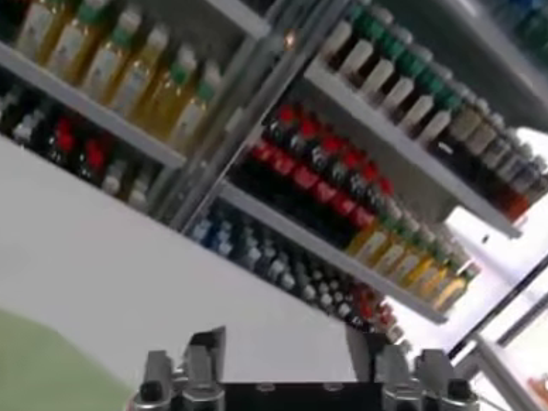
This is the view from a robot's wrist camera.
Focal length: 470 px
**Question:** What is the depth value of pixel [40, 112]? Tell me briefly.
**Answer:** 1.16 m or so.

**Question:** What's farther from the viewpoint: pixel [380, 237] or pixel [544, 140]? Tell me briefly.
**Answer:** Pixel [544, 140].

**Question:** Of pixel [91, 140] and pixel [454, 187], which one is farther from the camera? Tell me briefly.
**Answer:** Farther: pixel [454, 187]

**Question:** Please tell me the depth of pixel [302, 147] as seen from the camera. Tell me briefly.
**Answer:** 1.20 m from the camera.

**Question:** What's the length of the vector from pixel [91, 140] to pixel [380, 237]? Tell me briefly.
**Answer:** The distance is about 0.82 m.

